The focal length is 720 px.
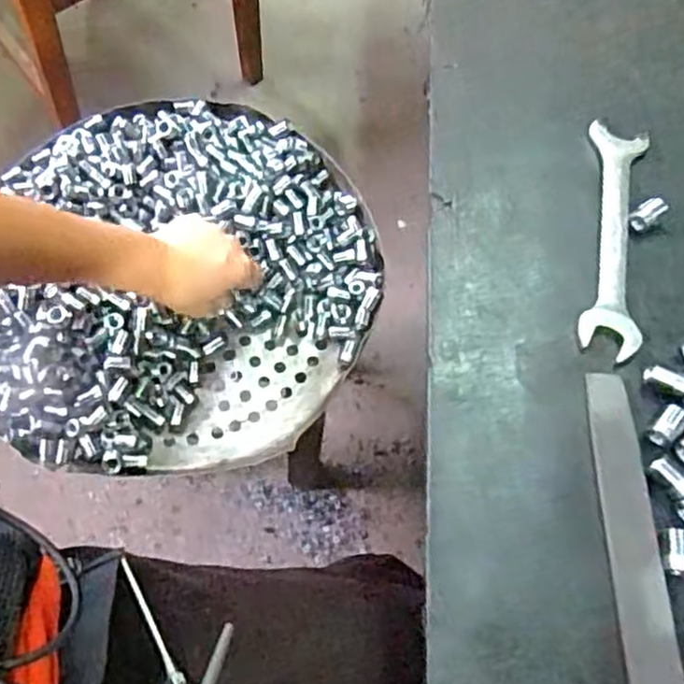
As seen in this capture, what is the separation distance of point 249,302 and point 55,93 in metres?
0.492

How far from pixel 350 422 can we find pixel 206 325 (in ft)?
1.397

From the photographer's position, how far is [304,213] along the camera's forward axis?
65.6 cm

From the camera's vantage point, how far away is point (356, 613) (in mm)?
493

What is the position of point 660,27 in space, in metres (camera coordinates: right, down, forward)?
(0.235, -0.235, 0.547)

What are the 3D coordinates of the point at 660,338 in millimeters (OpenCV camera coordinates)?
(179, -3, 426)

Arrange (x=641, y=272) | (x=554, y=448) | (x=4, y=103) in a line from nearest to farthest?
(x=554, y=448) < (x=641, y=272) < (x=4, y=103)

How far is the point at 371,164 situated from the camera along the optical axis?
4.108 feet

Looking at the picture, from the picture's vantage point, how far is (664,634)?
36.1cm

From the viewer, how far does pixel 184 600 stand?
0.472 m

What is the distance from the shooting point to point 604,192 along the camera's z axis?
474 millimetres

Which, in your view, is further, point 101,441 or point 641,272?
point 101,441

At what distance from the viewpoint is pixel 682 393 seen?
0.408m

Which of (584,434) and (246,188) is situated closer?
(584,434)

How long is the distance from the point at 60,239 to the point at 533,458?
0.310 meters

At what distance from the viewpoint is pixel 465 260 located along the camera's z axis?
0.451 m

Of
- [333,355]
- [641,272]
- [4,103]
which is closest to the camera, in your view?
[641,272]

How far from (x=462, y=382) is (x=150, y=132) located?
0.426 meters

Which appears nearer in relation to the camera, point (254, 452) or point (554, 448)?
point (554, 448)

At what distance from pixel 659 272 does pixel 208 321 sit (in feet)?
1.191

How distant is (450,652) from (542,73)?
39.2 centimetres

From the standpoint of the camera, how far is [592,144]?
1.612 ft

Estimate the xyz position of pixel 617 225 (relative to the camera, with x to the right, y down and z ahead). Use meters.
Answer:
(0.170, -0.073, 0.462)
